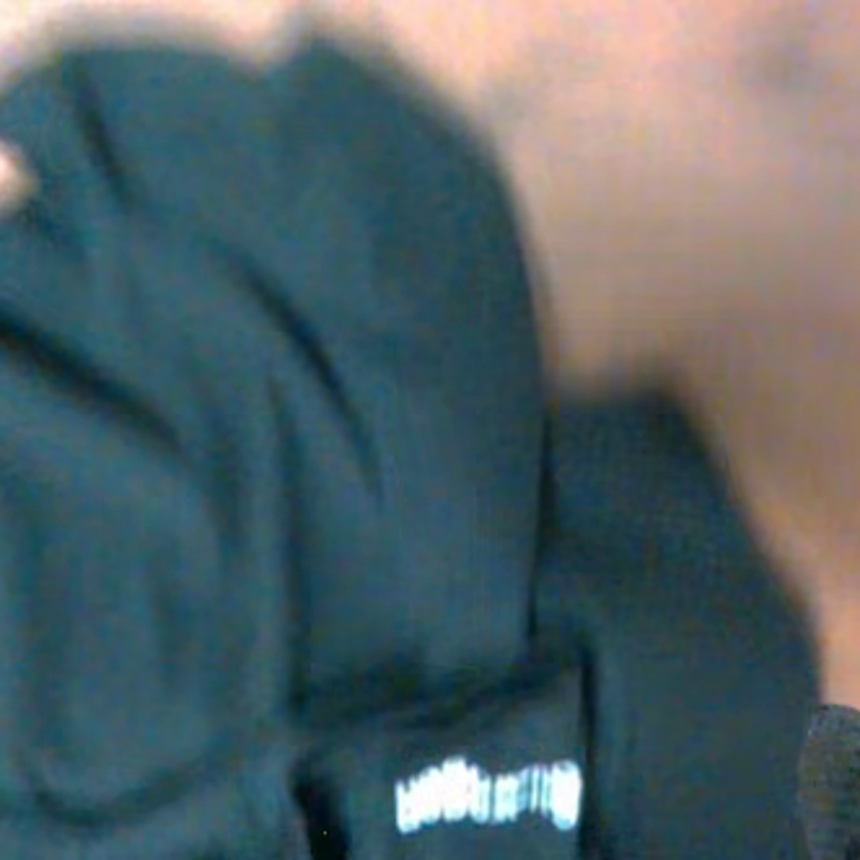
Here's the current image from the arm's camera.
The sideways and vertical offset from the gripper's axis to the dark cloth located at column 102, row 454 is 10.4 cm to the left and 5.2 cm down.
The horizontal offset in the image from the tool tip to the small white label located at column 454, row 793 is 1.9 cm to the right.
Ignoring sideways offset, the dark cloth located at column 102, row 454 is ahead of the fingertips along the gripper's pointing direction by 20.4 cm.
